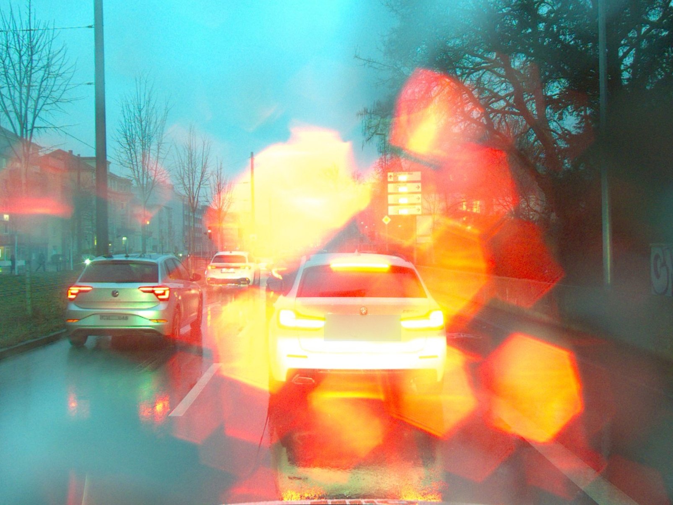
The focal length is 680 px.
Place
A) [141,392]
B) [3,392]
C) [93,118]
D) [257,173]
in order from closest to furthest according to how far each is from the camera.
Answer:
[3,392] < [141,392] < [93,118] < [257,173]

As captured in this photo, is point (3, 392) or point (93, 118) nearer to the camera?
point (3, 392)

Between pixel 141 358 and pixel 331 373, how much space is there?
193 inches

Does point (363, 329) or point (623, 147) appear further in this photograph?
point (623, 147)

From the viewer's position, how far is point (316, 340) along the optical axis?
6.33 m

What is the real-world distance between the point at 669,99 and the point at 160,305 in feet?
28.3

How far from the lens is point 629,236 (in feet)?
45.5

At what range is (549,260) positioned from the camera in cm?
1836

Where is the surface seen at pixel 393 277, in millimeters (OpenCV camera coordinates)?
(532, 222, 6399)

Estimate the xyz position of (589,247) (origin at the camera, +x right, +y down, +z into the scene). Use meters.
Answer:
(5.66, -0.11, 15.28)

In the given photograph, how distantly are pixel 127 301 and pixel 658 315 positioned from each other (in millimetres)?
7616

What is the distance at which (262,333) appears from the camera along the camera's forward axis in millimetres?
6227

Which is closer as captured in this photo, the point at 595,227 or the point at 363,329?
the point at 363,329

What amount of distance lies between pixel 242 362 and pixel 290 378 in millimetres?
485

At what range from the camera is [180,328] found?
1034 cm

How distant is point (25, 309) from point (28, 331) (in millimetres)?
6194

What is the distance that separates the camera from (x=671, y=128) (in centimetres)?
915

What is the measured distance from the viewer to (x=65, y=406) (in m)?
9.93

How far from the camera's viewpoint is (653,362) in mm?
9370

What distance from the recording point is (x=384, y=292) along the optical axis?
21.0 feet

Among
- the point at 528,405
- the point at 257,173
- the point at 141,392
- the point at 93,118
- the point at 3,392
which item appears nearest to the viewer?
the point at 528,405

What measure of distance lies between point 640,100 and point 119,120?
16854 millimetres

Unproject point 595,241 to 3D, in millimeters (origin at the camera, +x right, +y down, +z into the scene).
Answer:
(5687, -221, 14990)
